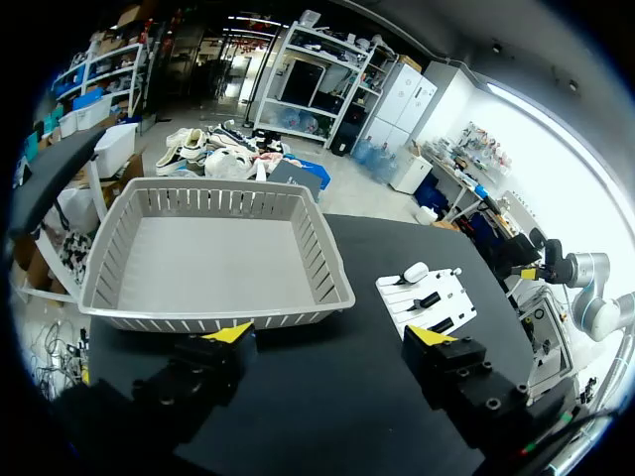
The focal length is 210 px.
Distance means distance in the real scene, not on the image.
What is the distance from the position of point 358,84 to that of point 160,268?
3238 mm

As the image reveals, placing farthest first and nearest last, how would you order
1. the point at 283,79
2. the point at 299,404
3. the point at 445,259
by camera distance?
the point at 283,79 > the point at 445,259 > the point at 299,404

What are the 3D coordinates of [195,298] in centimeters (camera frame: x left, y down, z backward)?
(18.8, 6.8, -24.0)

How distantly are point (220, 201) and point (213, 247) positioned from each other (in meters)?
0.09

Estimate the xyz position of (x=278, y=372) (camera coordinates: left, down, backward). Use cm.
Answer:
(6.7, 15.3, -22.3)

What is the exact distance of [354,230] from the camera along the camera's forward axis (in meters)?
0.49

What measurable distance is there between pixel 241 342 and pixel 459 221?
313.0 centimetres

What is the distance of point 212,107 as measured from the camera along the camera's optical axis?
2.72 metres

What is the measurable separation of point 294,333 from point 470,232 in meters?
2.89

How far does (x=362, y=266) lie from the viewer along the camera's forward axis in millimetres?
414

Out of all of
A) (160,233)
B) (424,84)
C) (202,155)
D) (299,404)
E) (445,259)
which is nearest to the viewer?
(299,404)

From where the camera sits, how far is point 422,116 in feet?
9.51

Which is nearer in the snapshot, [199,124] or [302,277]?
[302,277]

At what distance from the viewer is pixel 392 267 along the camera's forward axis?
1.470ft

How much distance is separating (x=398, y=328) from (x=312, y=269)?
0.18 metres

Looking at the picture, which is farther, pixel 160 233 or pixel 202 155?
pixel 202 155

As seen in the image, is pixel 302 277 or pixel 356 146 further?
pixel 356 146

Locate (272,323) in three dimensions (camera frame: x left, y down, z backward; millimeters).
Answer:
(72, 90, -235)

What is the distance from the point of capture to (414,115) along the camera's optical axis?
2818 millimetres

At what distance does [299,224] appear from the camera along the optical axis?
0.39 meters

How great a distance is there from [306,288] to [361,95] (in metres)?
3.40

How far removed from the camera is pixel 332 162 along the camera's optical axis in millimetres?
2771

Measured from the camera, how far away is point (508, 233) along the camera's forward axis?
188.3cm
